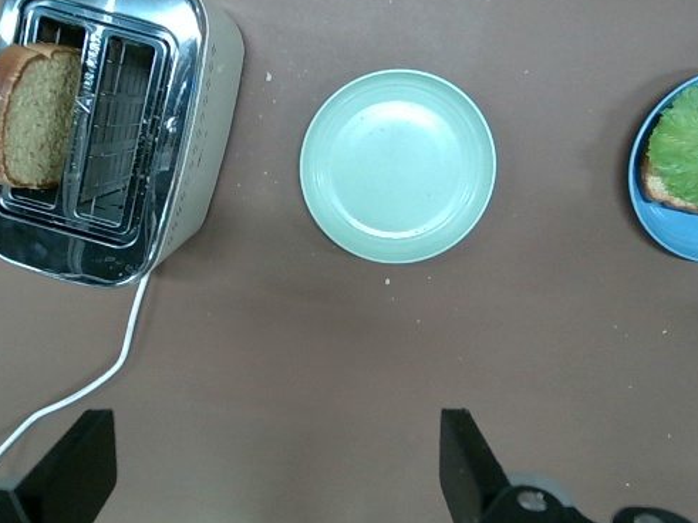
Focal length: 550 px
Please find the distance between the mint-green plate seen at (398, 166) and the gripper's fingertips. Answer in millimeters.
439

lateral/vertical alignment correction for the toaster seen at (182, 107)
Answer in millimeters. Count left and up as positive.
(87, 117)

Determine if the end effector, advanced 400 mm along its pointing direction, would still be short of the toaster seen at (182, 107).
No

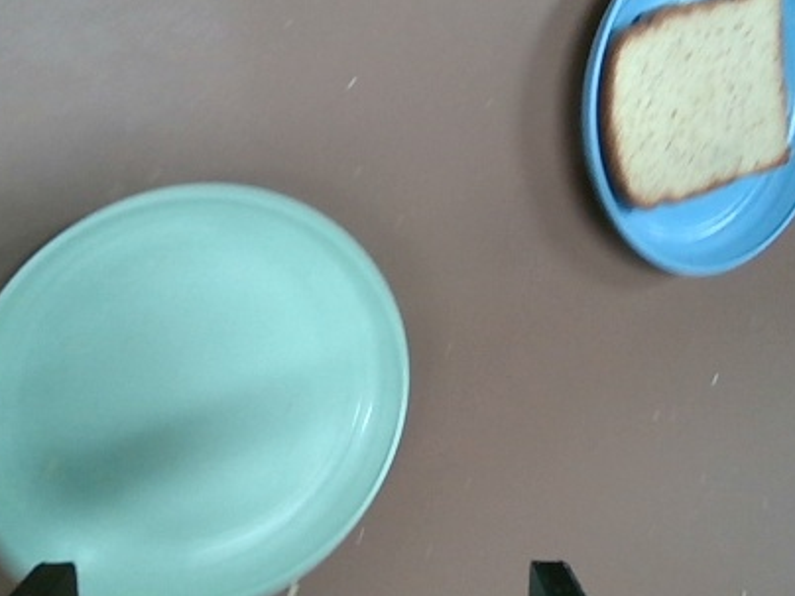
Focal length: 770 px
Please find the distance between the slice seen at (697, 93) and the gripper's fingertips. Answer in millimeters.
373

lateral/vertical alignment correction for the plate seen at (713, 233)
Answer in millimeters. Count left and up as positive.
(-233, 70)

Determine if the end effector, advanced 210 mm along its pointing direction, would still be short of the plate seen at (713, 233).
Yes

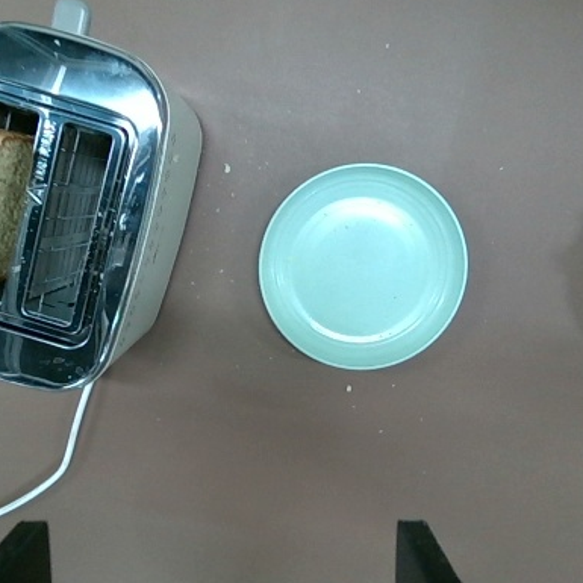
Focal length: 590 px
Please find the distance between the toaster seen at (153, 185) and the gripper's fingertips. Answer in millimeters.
289

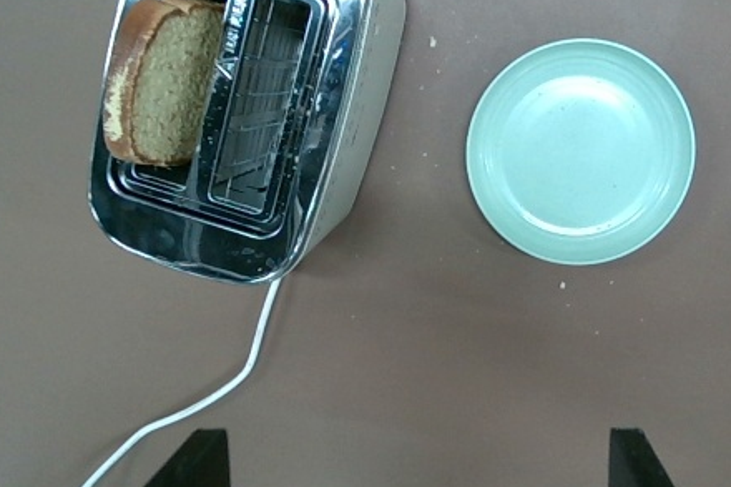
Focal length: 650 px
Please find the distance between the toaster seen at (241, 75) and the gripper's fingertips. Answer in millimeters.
311

